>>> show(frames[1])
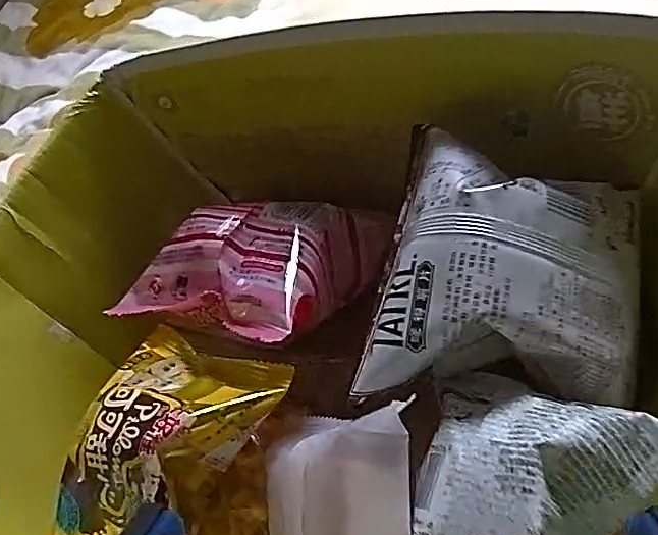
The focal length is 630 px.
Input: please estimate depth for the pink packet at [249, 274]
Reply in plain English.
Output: The pink packet at [249, 274] appears at a camera distance of 25.8 cm.
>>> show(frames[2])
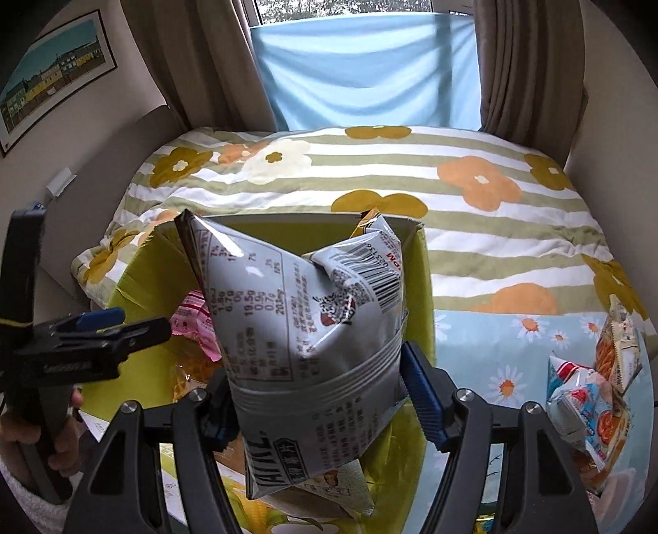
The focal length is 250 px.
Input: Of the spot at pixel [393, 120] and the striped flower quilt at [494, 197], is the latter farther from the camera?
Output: Nope.
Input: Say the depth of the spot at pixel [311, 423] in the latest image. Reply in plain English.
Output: Along the camera's viewing axis, the spot at pixel [311, 423] in the latest image is 7.3 cm out.
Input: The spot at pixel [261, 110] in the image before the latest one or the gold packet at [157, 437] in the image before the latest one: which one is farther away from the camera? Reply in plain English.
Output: Of the spot at pixel [261, 110] in the image before the latest one and the gold packet at [157, 437] in the image before the latest one, the one with the larger depth is the spot at pixel [261, 110] in the image before the latest one.
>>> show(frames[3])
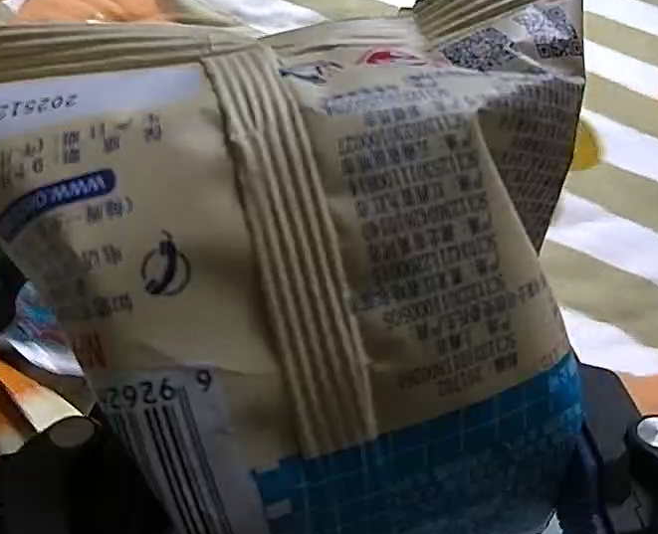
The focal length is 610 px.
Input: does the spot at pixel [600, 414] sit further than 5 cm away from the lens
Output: Yep.
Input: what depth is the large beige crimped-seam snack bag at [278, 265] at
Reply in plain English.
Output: The scene depth at the large beige crimped-seam snack bag at [278, 265] is 6.6 cm.
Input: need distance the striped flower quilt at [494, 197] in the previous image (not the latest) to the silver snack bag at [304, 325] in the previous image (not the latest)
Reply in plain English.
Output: Straight-line distance, the striped flower quilt at [494, 197] in the previous image (not the latest) to the silver snack bag at [304, 325] in the previous image (not the latest): 76.9 cm.
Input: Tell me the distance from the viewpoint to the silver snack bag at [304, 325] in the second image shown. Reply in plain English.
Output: The silver snack bag at [304, 325] in the second image shown has a depth from the camera of 7.1 cm.
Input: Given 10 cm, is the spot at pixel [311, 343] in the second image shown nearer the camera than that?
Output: Yep.
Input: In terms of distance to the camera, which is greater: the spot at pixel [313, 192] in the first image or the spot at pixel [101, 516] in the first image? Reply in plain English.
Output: Of the pair the spot at pixel [313, 192] in the first image and the spot at pixel [101, 516] in the first image, the one farther out is the spot at pixel [313, 192] in the first image.
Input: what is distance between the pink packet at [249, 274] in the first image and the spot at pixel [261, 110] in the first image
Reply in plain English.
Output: Straight-line distance, the pink packet at [249, 274] in the first image to the spot at pixel [261, 110] in the first image: 8.8 cm.
